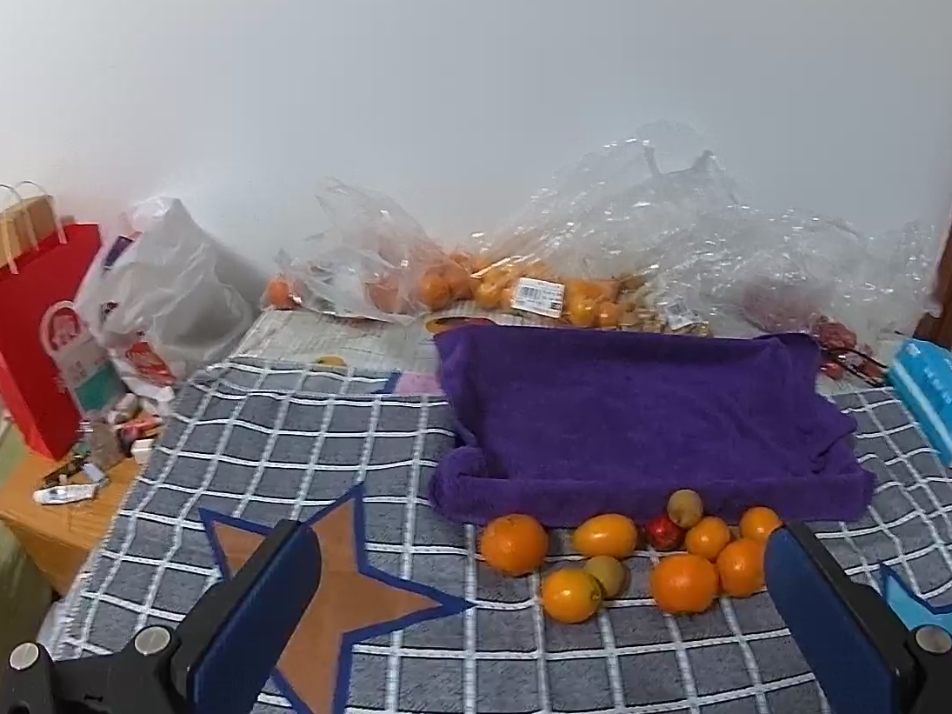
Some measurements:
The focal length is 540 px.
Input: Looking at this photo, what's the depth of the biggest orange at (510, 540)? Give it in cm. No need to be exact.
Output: Around 32 cm
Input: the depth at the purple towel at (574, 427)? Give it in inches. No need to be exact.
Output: Around 18 in
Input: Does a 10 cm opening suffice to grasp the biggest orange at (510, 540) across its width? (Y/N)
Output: Y
